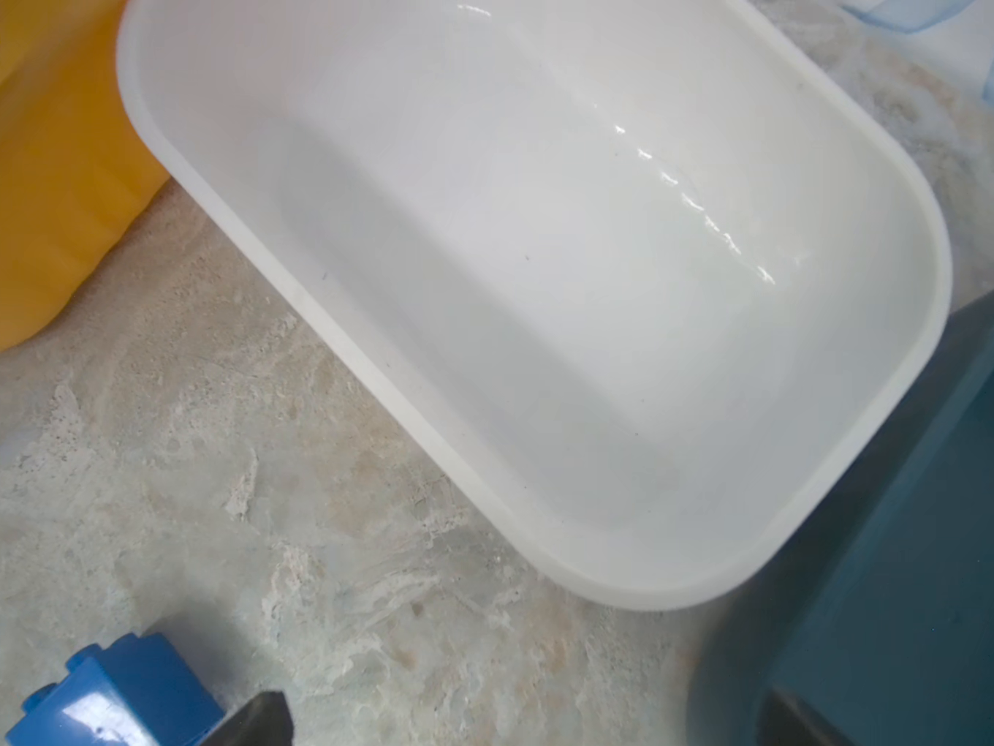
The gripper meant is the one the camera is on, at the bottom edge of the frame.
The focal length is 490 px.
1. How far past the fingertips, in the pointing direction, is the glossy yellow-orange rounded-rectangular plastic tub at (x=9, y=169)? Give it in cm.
11.2 cm
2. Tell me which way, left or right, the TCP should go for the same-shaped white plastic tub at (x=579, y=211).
Right
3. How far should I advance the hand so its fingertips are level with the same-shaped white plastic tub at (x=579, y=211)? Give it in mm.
167 mm
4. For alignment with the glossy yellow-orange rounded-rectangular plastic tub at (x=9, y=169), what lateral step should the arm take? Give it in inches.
6.2 in left
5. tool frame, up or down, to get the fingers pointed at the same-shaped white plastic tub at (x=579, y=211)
Up
